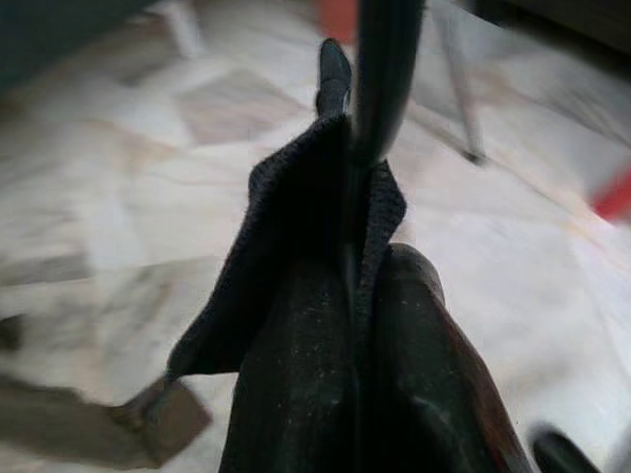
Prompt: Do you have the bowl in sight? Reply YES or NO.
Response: NO

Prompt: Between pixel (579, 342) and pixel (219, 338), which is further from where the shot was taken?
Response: pixel (579, 342)

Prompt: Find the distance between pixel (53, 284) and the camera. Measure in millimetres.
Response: ~819 mm

